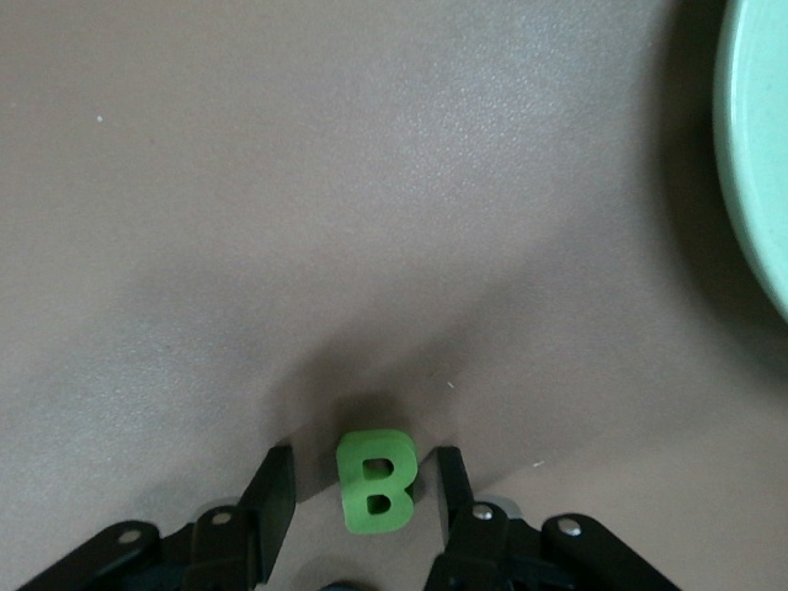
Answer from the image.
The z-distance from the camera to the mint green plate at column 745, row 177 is 11.6 cm.
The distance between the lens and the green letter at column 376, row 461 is 15.0 cm.
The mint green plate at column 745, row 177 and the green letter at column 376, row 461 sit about 12.7 cm from each other.
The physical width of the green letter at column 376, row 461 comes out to 2.3 cm.
